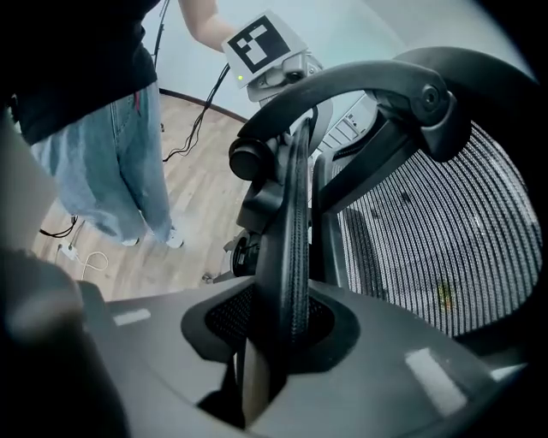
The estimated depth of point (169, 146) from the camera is 1.042 metres.
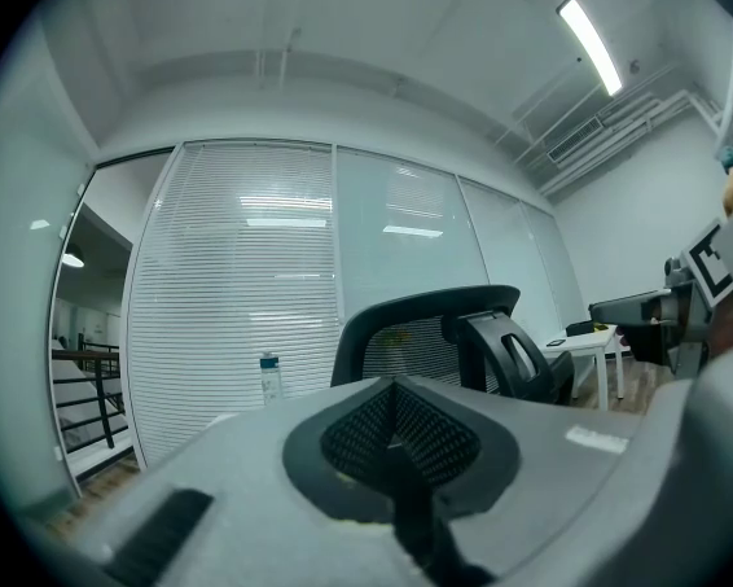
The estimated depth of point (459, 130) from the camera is 1.725 metres.
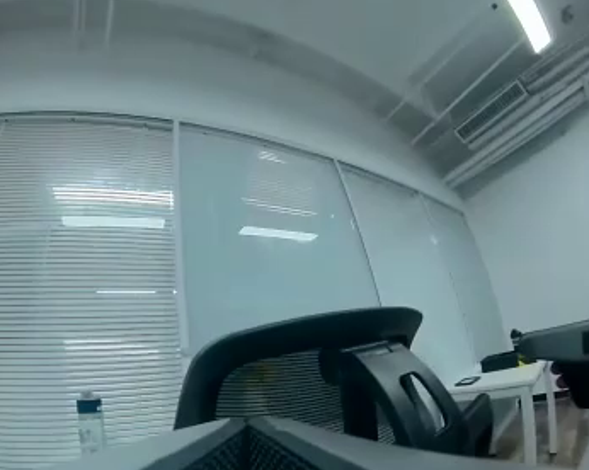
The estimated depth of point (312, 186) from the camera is 1.570 metres.
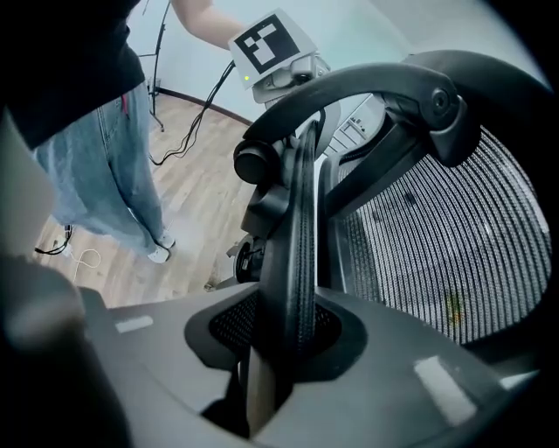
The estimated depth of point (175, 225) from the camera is 0.844 metres.
